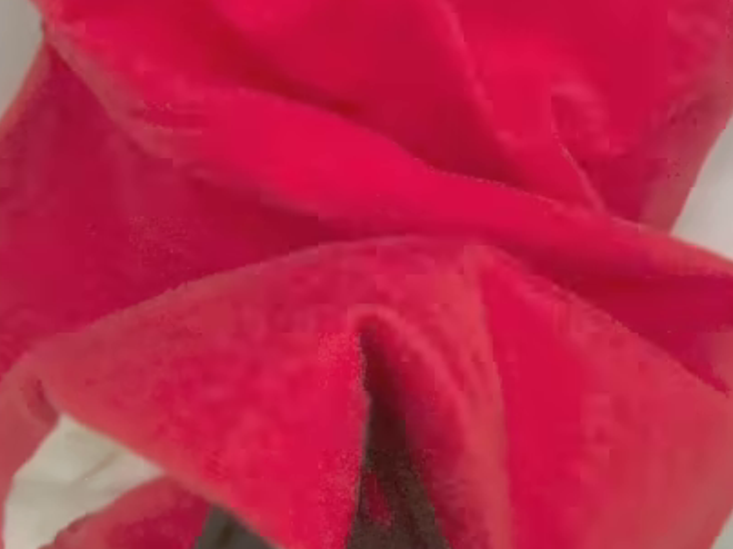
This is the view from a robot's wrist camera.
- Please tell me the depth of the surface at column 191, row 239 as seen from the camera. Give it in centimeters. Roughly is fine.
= 16
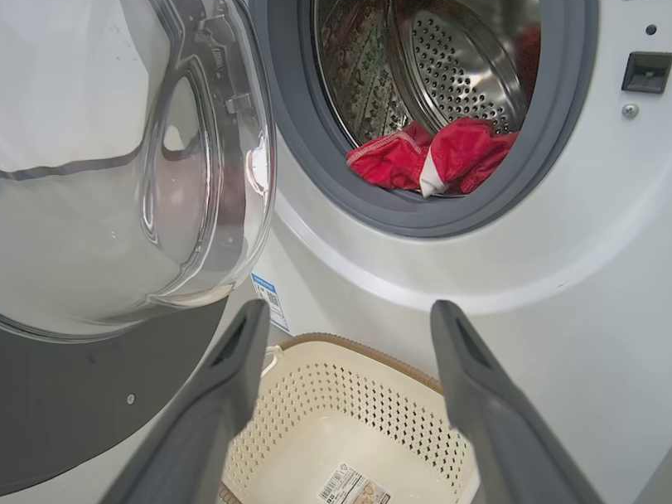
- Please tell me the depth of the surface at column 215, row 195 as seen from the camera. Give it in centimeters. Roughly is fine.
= 31
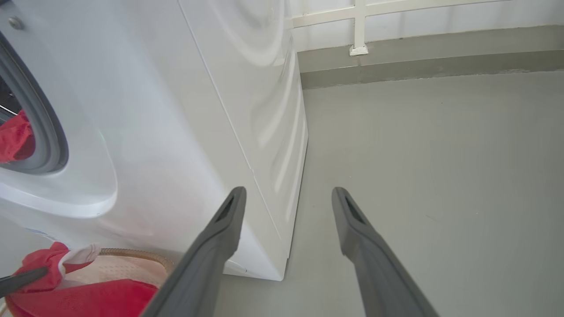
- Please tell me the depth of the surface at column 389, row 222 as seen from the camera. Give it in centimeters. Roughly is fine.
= 48
